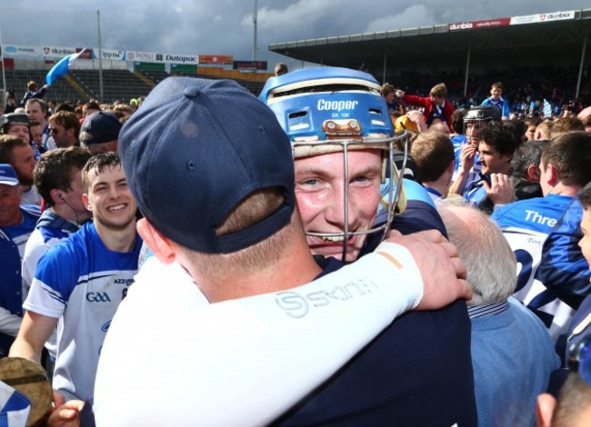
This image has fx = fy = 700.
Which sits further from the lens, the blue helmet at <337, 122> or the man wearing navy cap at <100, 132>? the man wearing navy cap
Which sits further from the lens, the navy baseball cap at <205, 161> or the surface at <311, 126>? the surface at <311, 126>
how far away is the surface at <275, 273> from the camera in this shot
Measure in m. about 0.963 m
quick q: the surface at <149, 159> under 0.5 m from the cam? no
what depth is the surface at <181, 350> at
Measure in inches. about 34.9 in
